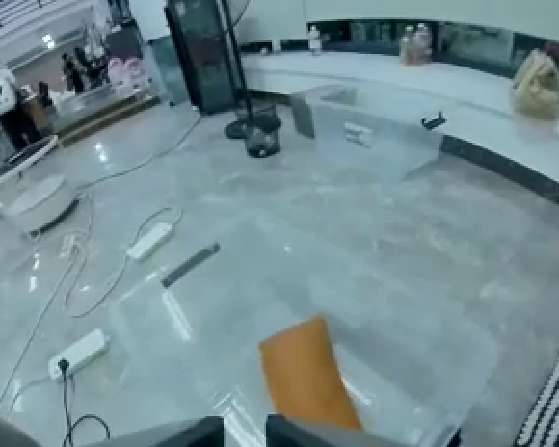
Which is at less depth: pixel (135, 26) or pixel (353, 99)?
pixel (353, 99)
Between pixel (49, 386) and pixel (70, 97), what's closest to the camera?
pixel (49, 386)
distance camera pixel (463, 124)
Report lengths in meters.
1.3 meters
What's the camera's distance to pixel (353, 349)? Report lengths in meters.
0.7 meters
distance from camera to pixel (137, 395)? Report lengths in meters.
0.7 meters
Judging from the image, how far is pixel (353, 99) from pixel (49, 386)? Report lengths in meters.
2.1 meters
